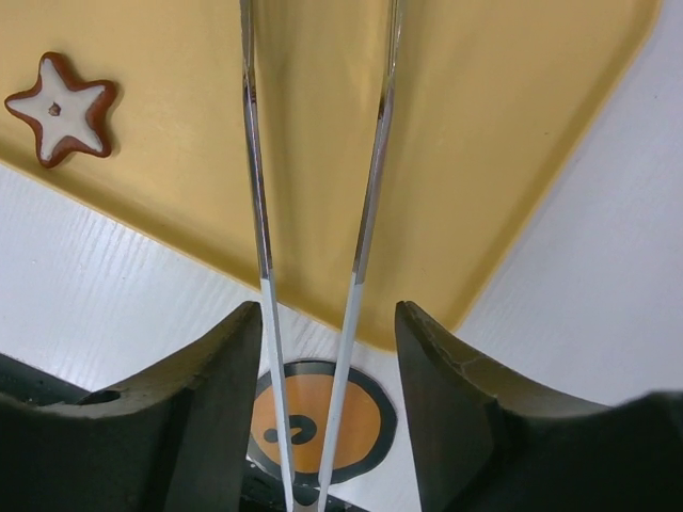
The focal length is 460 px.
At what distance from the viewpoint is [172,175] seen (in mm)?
223

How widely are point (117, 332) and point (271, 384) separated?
0.289ft

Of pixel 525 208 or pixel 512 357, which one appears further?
pixel 512 357

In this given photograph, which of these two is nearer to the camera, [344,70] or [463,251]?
[344,70]

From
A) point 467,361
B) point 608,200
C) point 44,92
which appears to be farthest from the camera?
point 608,200

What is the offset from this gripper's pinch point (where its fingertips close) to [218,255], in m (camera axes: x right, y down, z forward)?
(-0.058, -0.018, 0.083)

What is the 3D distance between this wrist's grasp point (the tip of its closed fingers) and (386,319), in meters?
0.103

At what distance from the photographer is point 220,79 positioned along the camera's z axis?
213 mm

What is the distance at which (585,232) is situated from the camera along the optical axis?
241mm

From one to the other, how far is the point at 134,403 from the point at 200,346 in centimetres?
3.2

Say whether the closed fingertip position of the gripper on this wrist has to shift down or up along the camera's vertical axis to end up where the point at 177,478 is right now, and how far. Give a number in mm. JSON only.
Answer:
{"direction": "down", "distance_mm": 17}

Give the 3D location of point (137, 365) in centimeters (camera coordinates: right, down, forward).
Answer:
(-11.3, 6.1, 25.2)

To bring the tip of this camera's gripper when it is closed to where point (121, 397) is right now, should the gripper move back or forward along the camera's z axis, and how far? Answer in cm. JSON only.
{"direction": "back", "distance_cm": 7.6}

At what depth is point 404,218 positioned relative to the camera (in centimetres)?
23.3

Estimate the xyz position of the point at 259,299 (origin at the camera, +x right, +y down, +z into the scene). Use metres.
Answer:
(-0.043, 0.023, 0.244)

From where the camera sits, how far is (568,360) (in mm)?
260

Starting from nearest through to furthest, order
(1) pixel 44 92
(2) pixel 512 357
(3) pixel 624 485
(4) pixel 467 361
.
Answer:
1. (3) pixel 624 485
2. (4) pixel 467 361
3. (1) pixel 44 92
4. (2) pixel 512 357

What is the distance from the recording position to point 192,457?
3.06 inches

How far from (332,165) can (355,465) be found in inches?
6.90

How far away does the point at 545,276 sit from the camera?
247mm

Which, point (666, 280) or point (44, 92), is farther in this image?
point (666, 280)

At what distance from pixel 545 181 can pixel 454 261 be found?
0.058 m

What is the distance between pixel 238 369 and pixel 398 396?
0.549 ft

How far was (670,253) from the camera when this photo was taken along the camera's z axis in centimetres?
24.6

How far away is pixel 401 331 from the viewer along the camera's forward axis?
0.145 meters

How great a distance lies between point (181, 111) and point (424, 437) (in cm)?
18.1

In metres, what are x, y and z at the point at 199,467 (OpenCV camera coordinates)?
(-0.026, 0.038, 0.081)
